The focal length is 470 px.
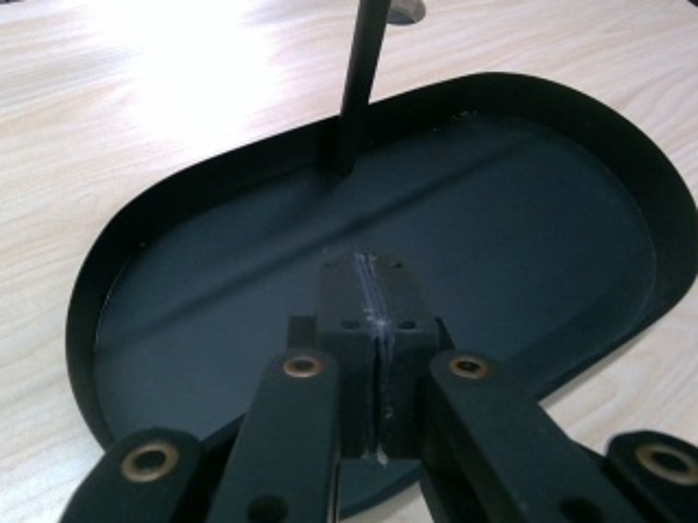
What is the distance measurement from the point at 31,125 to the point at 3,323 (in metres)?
0.112

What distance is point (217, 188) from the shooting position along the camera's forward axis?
221 millimetres

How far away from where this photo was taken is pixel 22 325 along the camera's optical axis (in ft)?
0.606

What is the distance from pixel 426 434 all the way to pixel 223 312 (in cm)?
13.9

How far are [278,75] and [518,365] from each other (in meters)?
0.209

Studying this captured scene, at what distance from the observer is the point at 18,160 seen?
222mm

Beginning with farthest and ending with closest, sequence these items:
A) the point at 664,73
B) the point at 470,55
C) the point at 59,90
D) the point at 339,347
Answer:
the point at 664,73, the point at 470,55, the point at 59,90, the point at 339,347

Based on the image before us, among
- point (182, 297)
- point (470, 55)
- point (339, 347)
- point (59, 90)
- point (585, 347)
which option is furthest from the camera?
point (470, 55)

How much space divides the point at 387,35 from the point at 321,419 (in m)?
0.311

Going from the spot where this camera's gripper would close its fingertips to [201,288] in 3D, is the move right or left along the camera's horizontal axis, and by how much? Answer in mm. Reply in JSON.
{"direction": "left", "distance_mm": 67}

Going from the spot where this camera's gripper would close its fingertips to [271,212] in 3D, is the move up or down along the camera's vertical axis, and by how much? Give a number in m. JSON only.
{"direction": "up", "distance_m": 0.030}

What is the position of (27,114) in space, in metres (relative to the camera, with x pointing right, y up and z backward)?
(-0.171, 0.079, -0.237)

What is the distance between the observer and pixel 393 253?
231 mm

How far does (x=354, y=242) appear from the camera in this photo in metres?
0.230

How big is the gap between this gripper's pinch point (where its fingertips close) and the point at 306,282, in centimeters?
10.4

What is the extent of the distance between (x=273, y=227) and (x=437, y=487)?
16.7 cm

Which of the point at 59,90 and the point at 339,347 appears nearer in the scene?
the point at 339,347

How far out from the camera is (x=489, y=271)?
0.236m

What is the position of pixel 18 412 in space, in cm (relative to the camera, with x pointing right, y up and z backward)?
(-12.5, -5.8, -16.9)

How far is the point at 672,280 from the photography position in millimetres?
238

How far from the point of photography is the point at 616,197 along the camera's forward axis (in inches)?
10.87

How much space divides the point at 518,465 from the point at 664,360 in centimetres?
21.9

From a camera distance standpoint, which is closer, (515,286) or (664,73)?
(515,286)

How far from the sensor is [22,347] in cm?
18.1

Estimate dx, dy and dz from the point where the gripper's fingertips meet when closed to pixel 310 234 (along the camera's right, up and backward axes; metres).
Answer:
(-0.020, 0.020, -0.114)

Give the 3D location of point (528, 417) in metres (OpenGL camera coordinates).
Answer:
(0.023, -0.020, -0.063)

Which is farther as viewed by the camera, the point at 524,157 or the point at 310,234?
the point at 524,157
